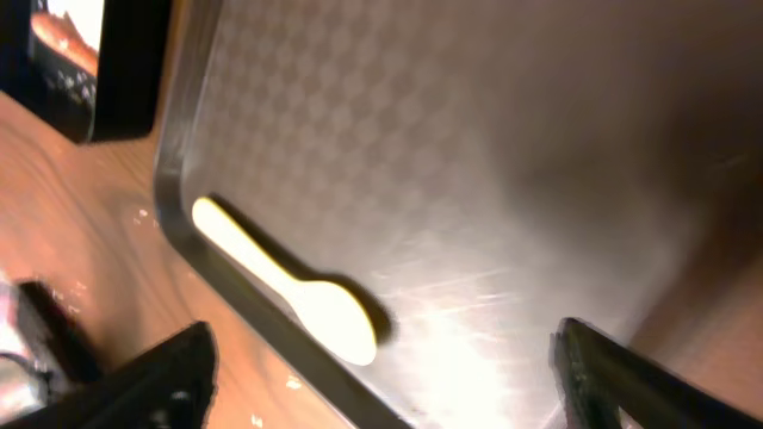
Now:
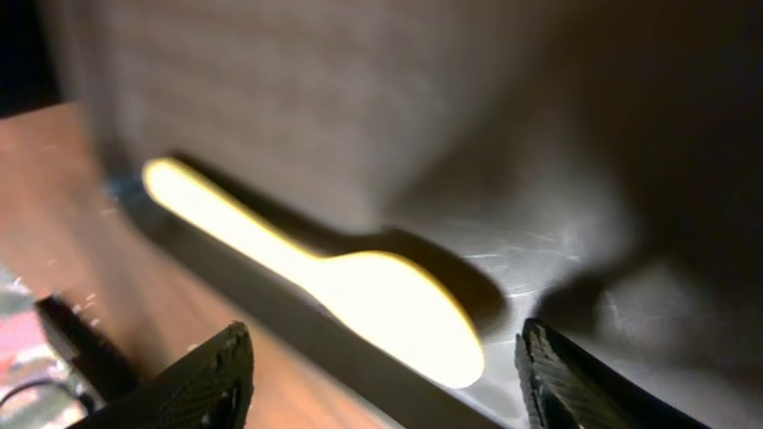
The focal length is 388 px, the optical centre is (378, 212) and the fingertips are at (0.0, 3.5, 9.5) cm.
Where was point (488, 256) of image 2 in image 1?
[390, 297]
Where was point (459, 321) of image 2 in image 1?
[368, 330]
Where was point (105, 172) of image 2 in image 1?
[151, 195]
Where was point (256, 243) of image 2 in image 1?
[259, 265]
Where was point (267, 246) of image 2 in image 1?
[266, 268]
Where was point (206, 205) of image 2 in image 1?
[231, 237]
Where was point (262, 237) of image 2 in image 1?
[264, 262]
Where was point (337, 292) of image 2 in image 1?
[305, 304]
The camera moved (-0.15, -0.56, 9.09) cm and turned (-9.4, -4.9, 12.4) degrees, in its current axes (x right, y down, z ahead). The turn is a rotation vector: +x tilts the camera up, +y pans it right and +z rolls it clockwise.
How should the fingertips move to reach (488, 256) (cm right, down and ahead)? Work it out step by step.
In image 1: (390, 297)
Lens distortion: small
Corrected for the turn = (390, 297) rotated by (9.4, 4.9, -12.4) degrees = (434, 225)
Parallax in x = 434 - 488 = -54 px
Pixels from centre = 434 - 378 = 56 px
Depth = (focal length * move right - pixels from centre * move ahead) / parallax = (388 * (-0.15) - 56 * 9.09) / (-54) = (-58.2 - 509.04) / (-54) = -567.24 / (-54) = 10.5 cm
Right of the camera = (x - centre x) * depth / focal length = (488 - 378) * 10.5 / 388 = 3.0 cm
Down from the camera = (y - centre y) * depth / focal length = (256 - 212) * 10.5 / 388 = 1.2 cm
Offset = (right, down, depth) - fingertips = (3.0, 1.2, 10.5) - (0.0, 3.5, 9.5) = (3.0, -2.3, 1.0) cm
Would the fingertips close on that exact spot? no
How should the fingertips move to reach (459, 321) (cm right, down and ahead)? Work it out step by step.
In image 1: (368, 330)
Lens distortion: small
Corrected for the turn = (368, 330) rotated by (9.4, 4.9, -12.4) degrees = (419, 260)
Parallax in y = 260 - 321 = -61 px
Pixels from centre = 260 - 212 = 48 px
Depth = (focal length * move down - pixels from centre * move ahead) / parallax = (388 * (-0.56) - 48 * 9.09) / (-61) = (-217.28 - 436.32) / (-61) = -653.6 / (-61) = 10.7 cm
Right of the camera = (x - centre x) * depth / focal length = (459 - 378) * 10.7 / 388 = 2.2 cm
Down from the camera = (y - centre y) * depth / focal length = (321 - 212) * 10.7 / 388 = 3.0 cm
Offset = (right, down, depth) - fingertips = (2.2, 3.0, 10.7) - (0.0, 3.5, 9.5) = (2.2, -0.5, 1.2) cm
Would the fingertips close on that exact spot? maybe
